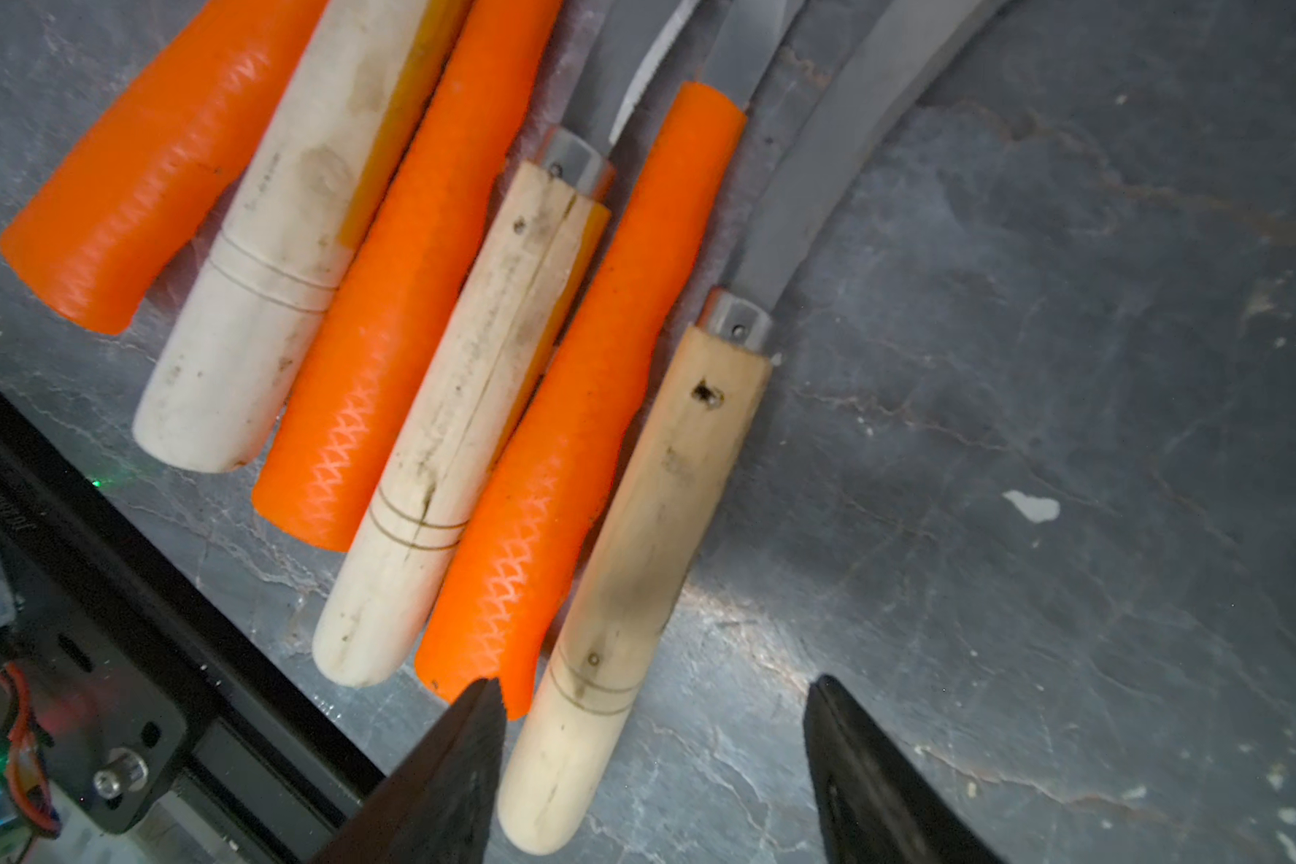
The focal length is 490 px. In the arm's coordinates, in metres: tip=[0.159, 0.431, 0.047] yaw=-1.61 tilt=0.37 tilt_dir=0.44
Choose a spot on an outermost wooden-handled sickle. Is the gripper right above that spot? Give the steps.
Outermost wooden-handled sickle: pixel (641, 535)
Where the gripper would land: (682, 612)
Error right in the picture ≈ -0.006 m
Error up in the picture ≈ 0.028 m
Picture right, in the arm's axes = (cos(yaw), sin(yaw)) = (cos(-1.61), sin(-1.61)) = (-0.039, -0.999)
Picture up, in the arm's axes = (-sin(yaw), cos(yaw)) = (0.999, -0.039)
Move = error right × picture right + error up × picture up = -0.006 × (-0.039, -0.999) + 0.028 × (0.999, -0.039) = (0.028, 0.005) m
Goal = tip + move = (0.159, 0.431) + (0.028, 0.005) = (0.187, 0.436) m
Distance to move = √(0.028² + 0.005²) = 0.028 m
Lined up (within 0.02 m)? 0.028 ≥ 0.02, so no
